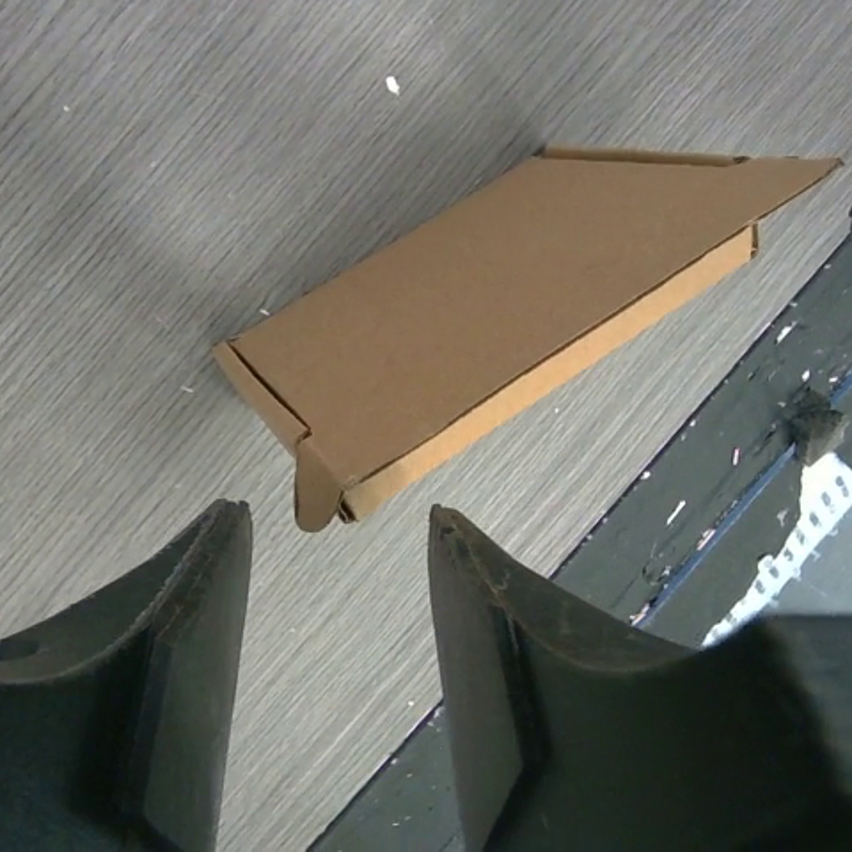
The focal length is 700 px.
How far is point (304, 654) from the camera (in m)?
0.270
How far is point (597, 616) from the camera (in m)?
0.083
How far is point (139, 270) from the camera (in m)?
0.205
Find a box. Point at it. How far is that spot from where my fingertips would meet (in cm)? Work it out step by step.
Where the fingertips would meet: at (337, 515), depth ~ 14.9 cm
Box: at (384, 371), depth ~ 16.0 cm
Ahead = object depth - fingertip depth = 16.0 - 14.9 = 1.1 cm
Right of the fingertips ~ 1.0 cm
Down from the fingertips ~ -3.2 cm
Straight-line distance = sqrt(ahead**2 + right**2 + down**2) = sqrt(1.1**2 + 1.0**2 + (-3.2)**2) = 3.5 cm
